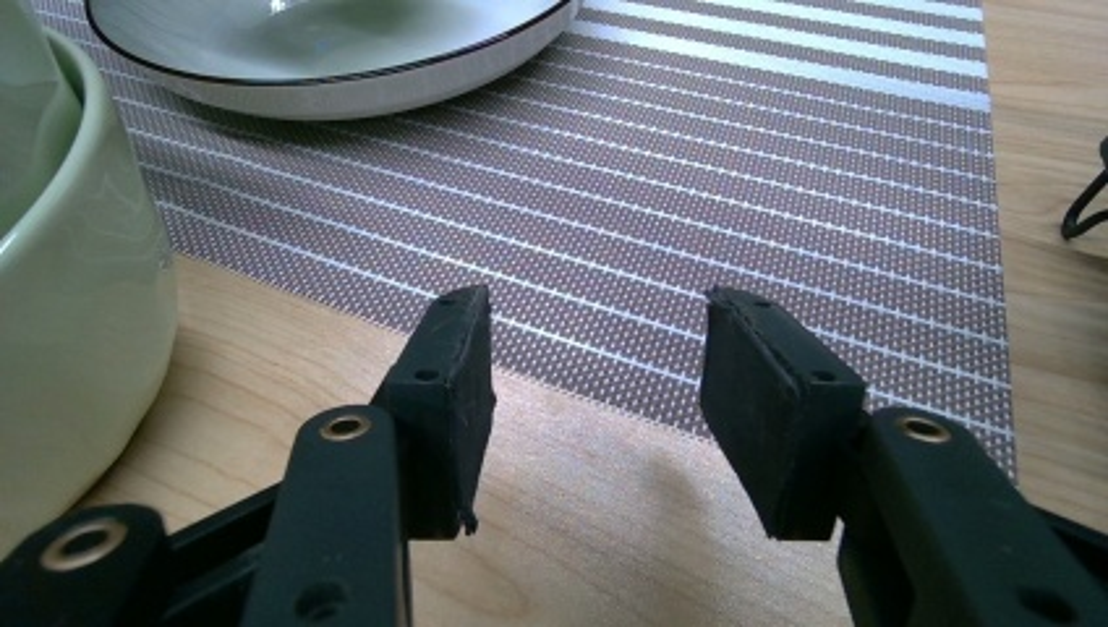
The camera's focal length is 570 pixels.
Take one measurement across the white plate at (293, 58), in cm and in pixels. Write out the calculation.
Real span ≈ 11.5 cm
Edges: (131, 60), (526, 60)
Span in pixels = 526 - 131 = 395 px
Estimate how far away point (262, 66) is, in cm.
20.6
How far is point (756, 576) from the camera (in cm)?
10.7
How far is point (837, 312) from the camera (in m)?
0.14
